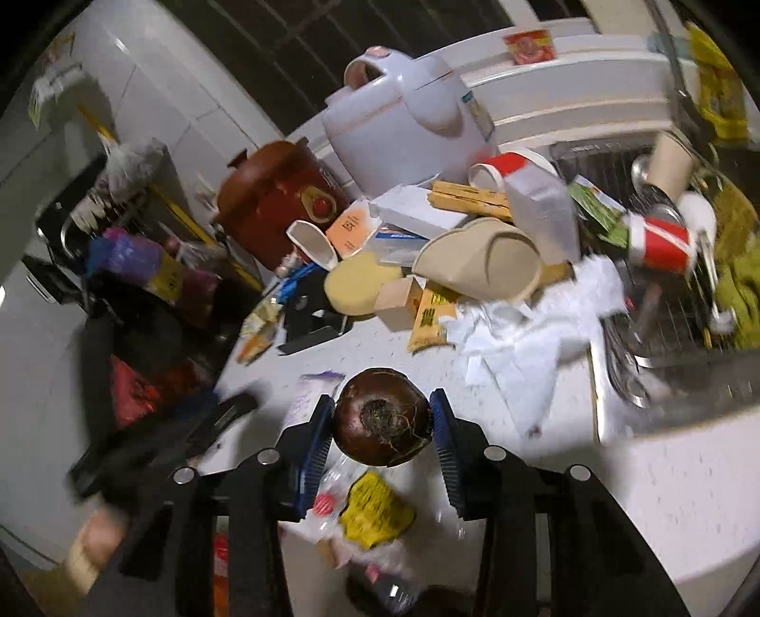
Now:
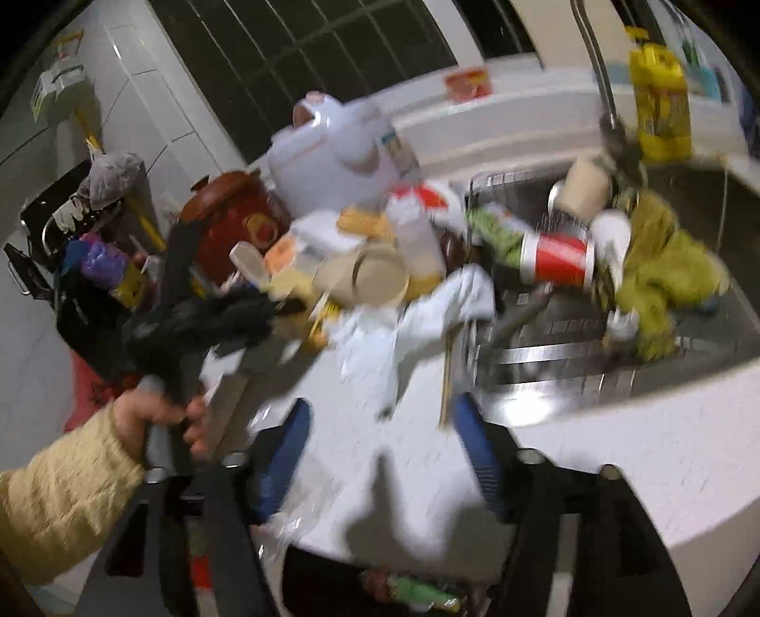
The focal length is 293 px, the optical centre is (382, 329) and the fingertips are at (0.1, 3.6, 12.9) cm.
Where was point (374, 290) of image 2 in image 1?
[509, 279]
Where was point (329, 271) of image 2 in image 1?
[439, 254]
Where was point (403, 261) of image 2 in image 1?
[535, 244]
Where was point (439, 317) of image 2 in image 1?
[584, 313]
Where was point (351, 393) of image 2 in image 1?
[485, 405]
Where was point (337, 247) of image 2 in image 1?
[435, 224]
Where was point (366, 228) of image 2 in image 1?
[465, 201]
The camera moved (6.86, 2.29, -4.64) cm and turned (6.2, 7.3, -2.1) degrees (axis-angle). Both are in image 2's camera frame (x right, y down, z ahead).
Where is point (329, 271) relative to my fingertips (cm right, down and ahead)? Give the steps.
In image 1: (439, 254)
Lens distortion: small
Corrected for the turn = (439, 254) rotated by (-6.2, -7.3, 2.1) degrees = (402, 289)
Disparity in x = 402 − 329 = 73 px
Pixels from centre = 402 − 382 = 20 px
Depth = (focal length × move right − pixels from centre × move ahead) ÷ disparity = (293 × 6.86 − 20 × (-4.64)) ÷ 73 = (2009.98 − (-92.8)) ÷ 73 = 2102.78 ÷ 73 = 28.8 cm
Right of the camera ≈ -5.3 cm
Down from the camera ≈ -5.9 cm
Offset = (right, down, depth) − fingertips = (-5.3, -5.9, 28.8) − (0.1, 3.6, 12.9) = (-5.4, -9.5, 15.9) cm
Between the fingers? no
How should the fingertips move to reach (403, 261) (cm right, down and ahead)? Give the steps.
In image 1: (535, 244)
Lens distortion: too large to triangulate
Estimated depth ≈ 24.6 cm
Right of the camera = (x − centre x) × depth ÷ focal length = (403 − 382) × 24.6 ÷ 293 = 1.8 cm
Down from the camera = (y − centre y) × depth ÷ focal length = (261 − 329) × 24.6 ÷ 293 = -5.7 cm
Offset = (right, down, depth) − fingertips = (1.8, -5.7, 24.6) − (0.1, 3.6, 12.9) = (1.7, -9.3, 11.7) cm
Between the fingers? no
